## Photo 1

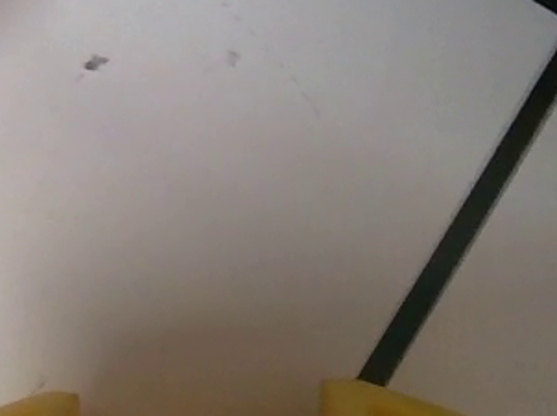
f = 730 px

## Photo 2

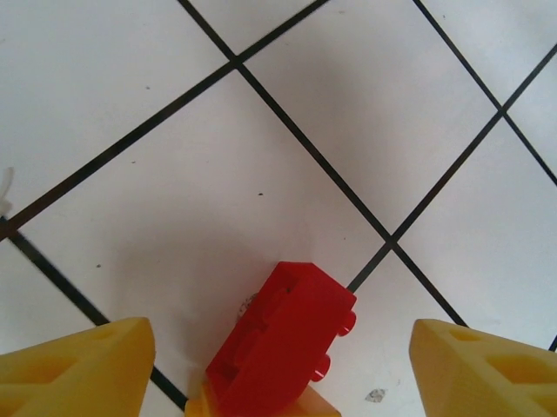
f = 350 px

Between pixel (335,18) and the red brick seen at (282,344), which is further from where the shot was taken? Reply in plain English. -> pixel (335,18)
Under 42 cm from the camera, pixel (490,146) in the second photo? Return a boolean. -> true
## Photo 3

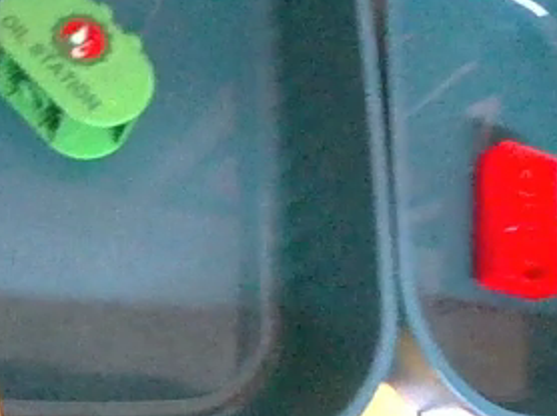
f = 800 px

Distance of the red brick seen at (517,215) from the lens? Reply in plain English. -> I'd say 35.1 cm.
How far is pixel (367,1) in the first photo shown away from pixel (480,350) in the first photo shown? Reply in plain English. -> ~5.0 cm
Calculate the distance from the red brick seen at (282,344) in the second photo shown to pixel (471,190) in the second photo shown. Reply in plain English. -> I get 12.4 cm.
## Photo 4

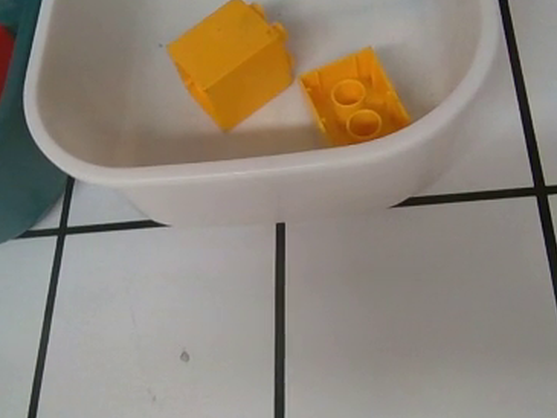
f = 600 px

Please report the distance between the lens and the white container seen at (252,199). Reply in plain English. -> 21.1 cm.
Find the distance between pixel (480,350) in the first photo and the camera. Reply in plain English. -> Maybe 10.3 cm.
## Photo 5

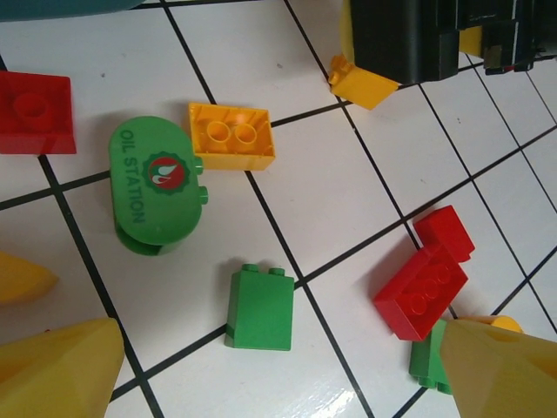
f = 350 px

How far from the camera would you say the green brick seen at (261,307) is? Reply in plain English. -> That's 17.9 cm.
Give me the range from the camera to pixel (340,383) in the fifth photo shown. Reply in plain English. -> 20.0 cm.
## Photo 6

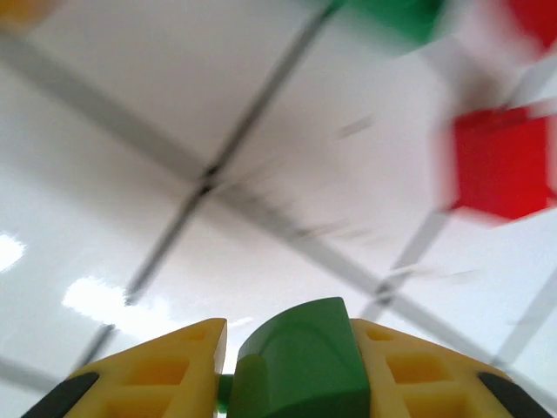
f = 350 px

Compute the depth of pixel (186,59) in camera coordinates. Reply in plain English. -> Depth: 12.0 cm.
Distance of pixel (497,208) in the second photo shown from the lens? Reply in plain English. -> The camera is 16.9 cm from pixel (497,208) in the second photo shown.
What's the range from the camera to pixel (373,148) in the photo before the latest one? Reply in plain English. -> About 26.6 cm.
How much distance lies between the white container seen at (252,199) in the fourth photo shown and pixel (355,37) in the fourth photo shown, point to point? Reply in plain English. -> Around 10.8 cm.
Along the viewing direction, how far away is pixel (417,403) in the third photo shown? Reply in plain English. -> That's 30.8 cm.
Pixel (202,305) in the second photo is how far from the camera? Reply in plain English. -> Its depth is about 12.2 cm.
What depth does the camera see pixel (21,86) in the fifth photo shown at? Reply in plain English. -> About 15.4 cm from the camera.
